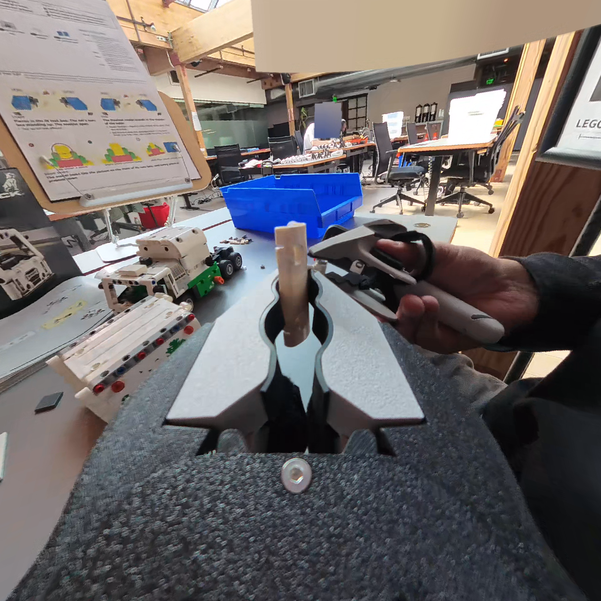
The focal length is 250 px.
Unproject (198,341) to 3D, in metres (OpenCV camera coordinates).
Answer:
(-0.035, 0.014, 0.087)

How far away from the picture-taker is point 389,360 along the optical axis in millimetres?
81

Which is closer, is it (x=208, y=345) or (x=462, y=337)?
(x=208, y=345)

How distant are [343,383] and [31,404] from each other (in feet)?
1.05

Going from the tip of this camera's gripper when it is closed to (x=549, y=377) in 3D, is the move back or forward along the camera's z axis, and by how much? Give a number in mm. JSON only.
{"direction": "forward", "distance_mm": 76}

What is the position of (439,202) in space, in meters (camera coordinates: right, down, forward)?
(1.758, -1.247, 3.193)

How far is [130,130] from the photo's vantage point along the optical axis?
0.53 metres

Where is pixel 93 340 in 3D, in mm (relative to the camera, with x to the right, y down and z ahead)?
(-176, 34, 215)

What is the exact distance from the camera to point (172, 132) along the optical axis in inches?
24.63

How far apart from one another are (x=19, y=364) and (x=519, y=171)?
1012mm

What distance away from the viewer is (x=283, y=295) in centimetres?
11.9

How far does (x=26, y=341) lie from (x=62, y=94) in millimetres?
481

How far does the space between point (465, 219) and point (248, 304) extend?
3.44 meters

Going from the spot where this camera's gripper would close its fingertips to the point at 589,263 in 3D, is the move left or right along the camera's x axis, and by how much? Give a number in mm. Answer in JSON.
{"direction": "right", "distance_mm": 254}

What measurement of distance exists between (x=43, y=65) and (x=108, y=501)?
2.538 ft

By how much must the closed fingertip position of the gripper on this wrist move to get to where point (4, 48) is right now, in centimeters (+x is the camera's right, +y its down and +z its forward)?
(-52.1, -42.8, 29.1)

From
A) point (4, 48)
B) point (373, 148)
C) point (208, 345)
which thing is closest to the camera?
point (208, 345)

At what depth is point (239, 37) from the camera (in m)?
4.83

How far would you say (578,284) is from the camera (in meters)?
0.21

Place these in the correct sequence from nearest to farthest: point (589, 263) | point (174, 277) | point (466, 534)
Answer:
1. point (466, 534)
2. point (589, 263)
3. point (174, 277)

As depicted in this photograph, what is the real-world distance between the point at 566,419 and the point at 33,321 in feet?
1.96

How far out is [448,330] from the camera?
0.676 feet

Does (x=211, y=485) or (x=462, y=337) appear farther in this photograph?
(x=462, y=337)

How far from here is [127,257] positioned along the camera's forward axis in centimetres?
55.8

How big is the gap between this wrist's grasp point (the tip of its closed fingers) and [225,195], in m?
0.57

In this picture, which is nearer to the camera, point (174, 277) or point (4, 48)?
point (174, 277)

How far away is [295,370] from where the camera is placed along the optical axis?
241mm
